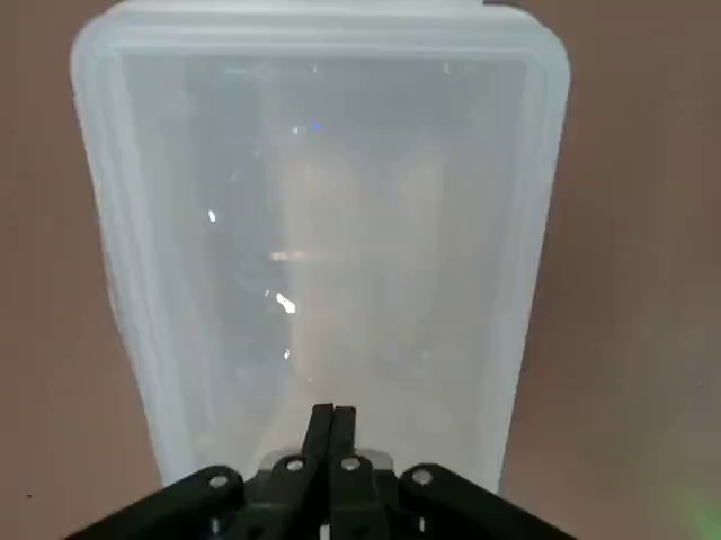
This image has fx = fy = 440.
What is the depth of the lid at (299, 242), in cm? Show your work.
True size: about 25.8 cm
Opposite edges: (103, 238), (539, 247)
Size in pixels = sqrt((539 - 103)^2 + (247 - 238)^2) = 436 px
Depth = focal length * true size / size in pixels = 440 * 25.8 / 436 = 26.0 cm
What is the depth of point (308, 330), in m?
0.27
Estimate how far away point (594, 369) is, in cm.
32.7
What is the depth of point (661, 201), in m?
0.28
